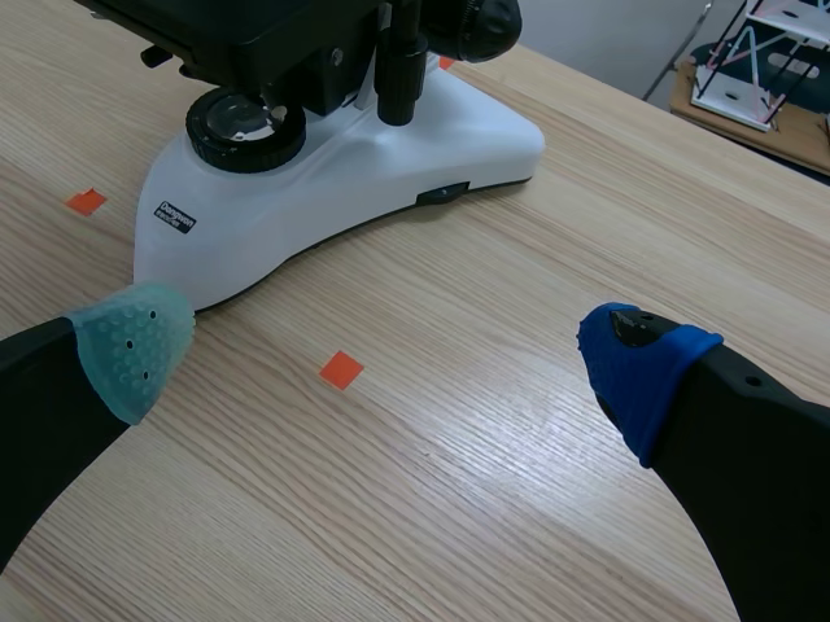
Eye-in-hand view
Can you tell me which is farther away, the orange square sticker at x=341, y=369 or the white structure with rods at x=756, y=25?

The white structure with rods.

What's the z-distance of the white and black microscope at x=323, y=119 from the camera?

Approximately 302 millimeters.

